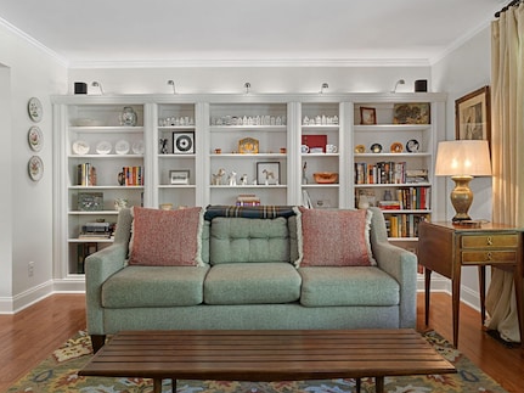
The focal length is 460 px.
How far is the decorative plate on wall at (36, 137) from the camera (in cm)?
453.5
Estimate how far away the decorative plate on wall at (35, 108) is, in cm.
452.9
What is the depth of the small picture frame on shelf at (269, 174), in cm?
515.6
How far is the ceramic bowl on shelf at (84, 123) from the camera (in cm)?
500.4
